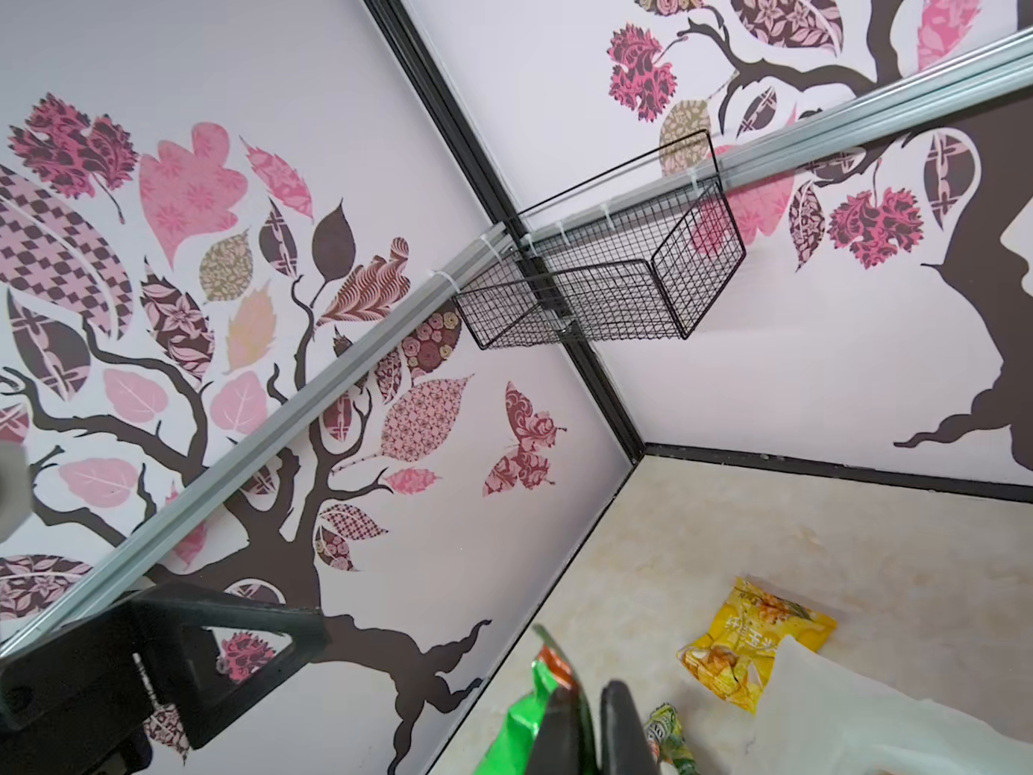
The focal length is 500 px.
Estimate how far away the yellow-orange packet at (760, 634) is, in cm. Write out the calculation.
Actual size: about 12.8 cm
Opposite edges: (714, 693), (788, 600)
Size in pixels = sqrt((788 - 714)^2 + (693 - 600)^2) = 119 px
Distance from the camera = focal length * actual size / size in pixels = 500 * 12.8 / 119 = 53.8 cm
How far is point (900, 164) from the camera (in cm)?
46.1
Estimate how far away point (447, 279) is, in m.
0.708
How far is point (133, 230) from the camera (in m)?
0.509
